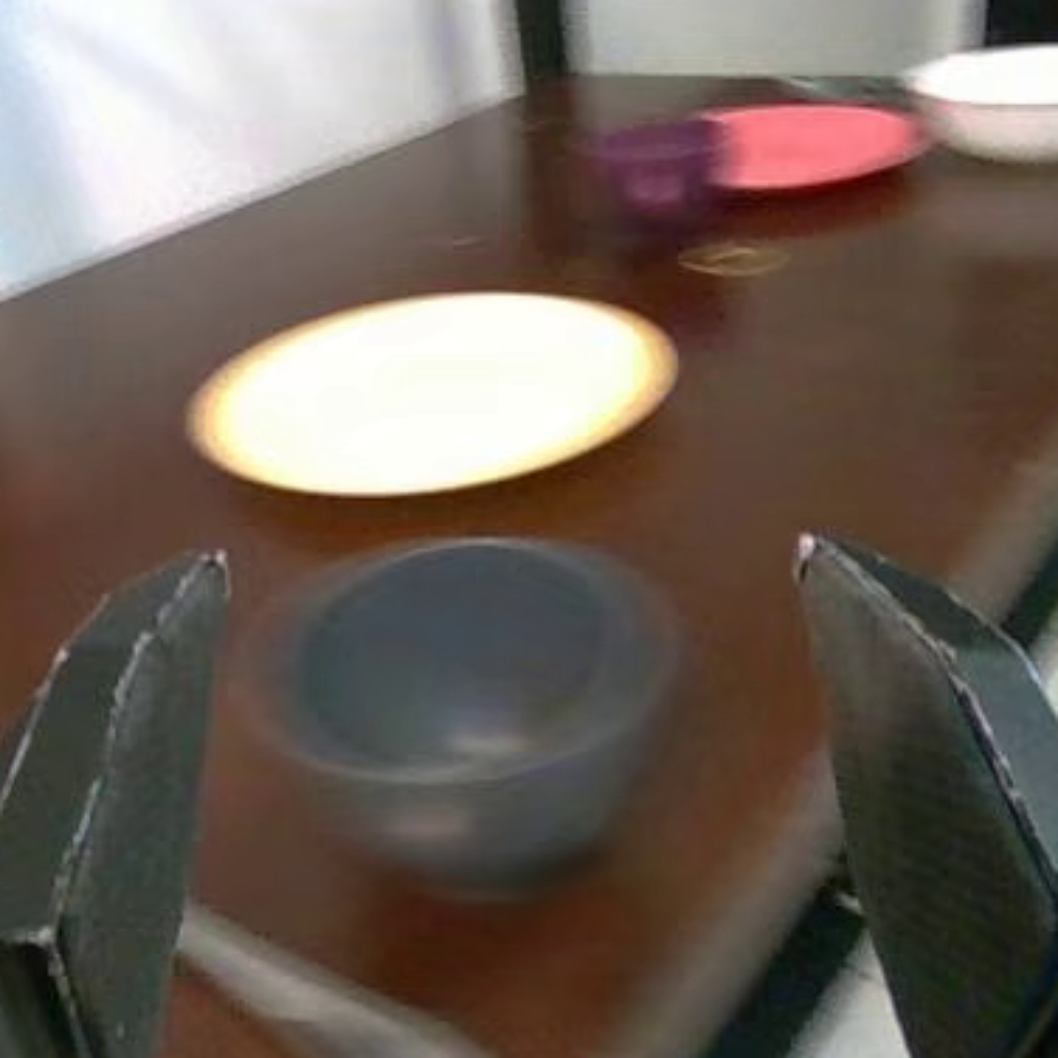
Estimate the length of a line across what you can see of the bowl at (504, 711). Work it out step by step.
Real size ≈ 9.4 cm
Opposite edges: (289, 614), (635, 771)
Size in pixels = √((635 − 289)² + (771 − 614)²) = 380 px
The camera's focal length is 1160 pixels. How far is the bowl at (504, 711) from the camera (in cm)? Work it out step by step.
Distance from the camera = focal length × real size / size in pixels = 1160 × 9.4 / 380 = 28.7 cm
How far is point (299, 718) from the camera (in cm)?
26.9
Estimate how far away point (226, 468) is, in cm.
50.7
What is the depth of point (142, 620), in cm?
9.3
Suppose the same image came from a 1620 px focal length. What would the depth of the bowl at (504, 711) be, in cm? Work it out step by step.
Distance from the camera = focal length × real size / size in pixels = 1620 × 9.4 / 380 = 40.1 cm
